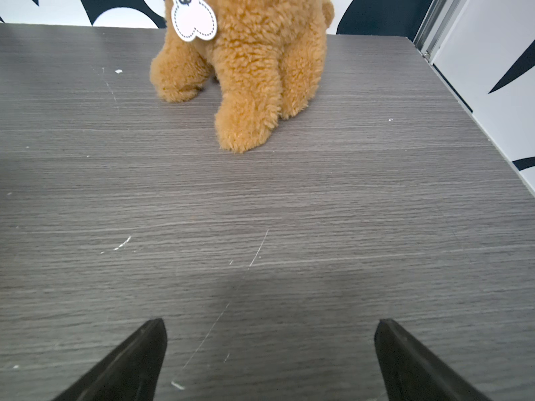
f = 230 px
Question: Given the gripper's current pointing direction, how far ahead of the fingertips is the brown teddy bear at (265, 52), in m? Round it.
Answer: 0.14 m along the approach axis.

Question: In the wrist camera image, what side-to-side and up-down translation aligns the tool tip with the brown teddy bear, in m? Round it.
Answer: Just 0.01 m left and 0.11 m up.

